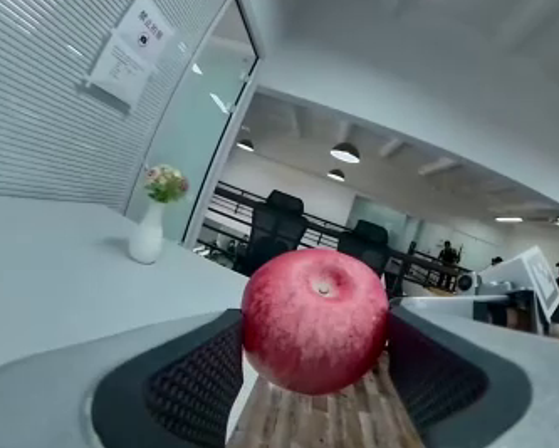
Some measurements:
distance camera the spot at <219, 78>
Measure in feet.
6.3 ft
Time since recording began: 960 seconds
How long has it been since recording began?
It has been 960 seconds since recording began.
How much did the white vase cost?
Can't tell from the photo.
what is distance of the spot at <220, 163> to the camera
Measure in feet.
8.4 ft
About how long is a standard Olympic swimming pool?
A standard Olympic swimming pool is 50 metres long.
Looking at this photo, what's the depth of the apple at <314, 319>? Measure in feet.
0.3 ft
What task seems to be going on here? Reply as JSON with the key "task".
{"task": "holding a round red fruit with a gripper"}
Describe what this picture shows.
A round red fruit is held between two dark gripper fingers in a bright office-like room, with a white surface, a vase of flowers and dark chairs behind it.
